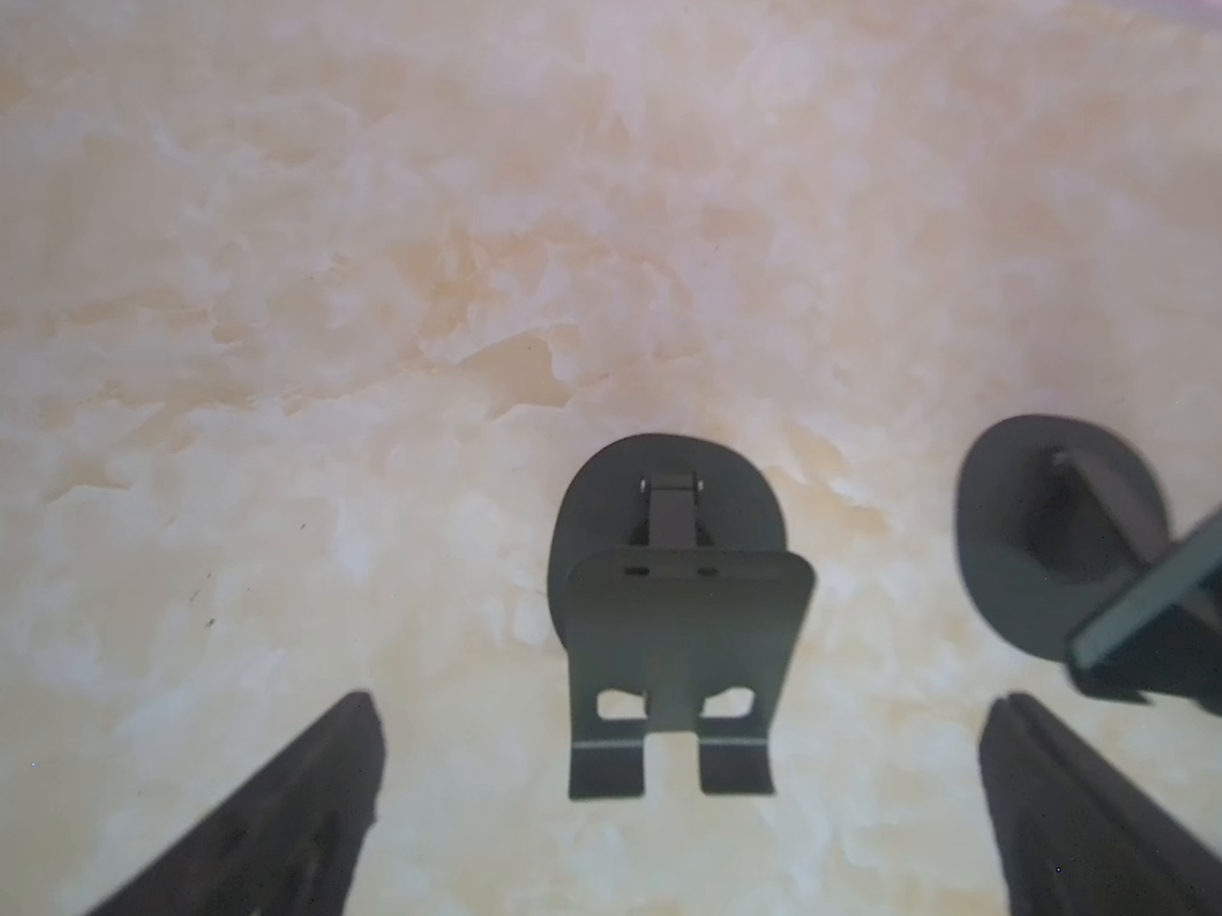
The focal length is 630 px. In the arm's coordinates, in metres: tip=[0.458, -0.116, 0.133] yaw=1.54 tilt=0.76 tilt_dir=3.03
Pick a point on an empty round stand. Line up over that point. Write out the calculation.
Empty round stand: pixel (688, 636)
Where the gripper would land: (655, 669)
Gap right in the image ≈ 0.008 m
Gap up in the image ≈ 0.007 m
Image right, in the arm's axes = (cos(yaw), sin(yaw)) = (cos(1.54), sin(1.54)) = (0.031, 1.000)
Image up, in the arm's axes = (-sin(yaw), cos(yaw)) = (-1.000, 0.031)
Move = gap right × image right + gap up × image up = 0.008 × (0.031, 1.000) + 0.007 × (-1.000, 0.031) = (-0.007, 0.008) m
New position = tip + move = (0.458, -0.116) + (-0.007, 0.008) = (0.451, -0.108) m
Length of the move = √((-0.007)² + 0.008²) = 0.011 m
Already lined up (within 0.02 m)? 0.011 < 0.02, so yes
